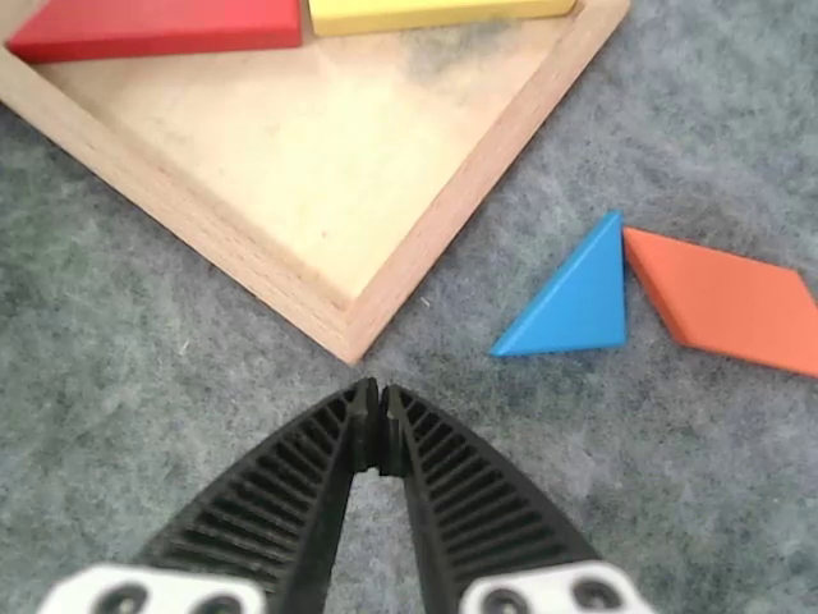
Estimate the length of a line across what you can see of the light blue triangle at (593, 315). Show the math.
Actual size ≈ 2.4 cm
Edge pixels: (551, 279), (624, 341)
Size in pixels = √((624 - 551)² + (341 - 279)²) = 96 px
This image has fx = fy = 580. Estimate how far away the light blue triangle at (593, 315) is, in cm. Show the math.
Distance from the camera = focal length × actual size / size in pixels = 580 × 2.4 / 96 = 14.5 cm
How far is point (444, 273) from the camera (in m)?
0.154
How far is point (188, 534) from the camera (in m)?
0.083
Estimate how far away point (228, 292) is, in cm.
14.9
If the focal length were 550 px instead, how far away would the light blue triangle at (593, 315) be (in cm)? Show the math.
Distance from the camera = focal length × actual size / size in pixels = 550 × 2.4 / 96 = 13.8 cm
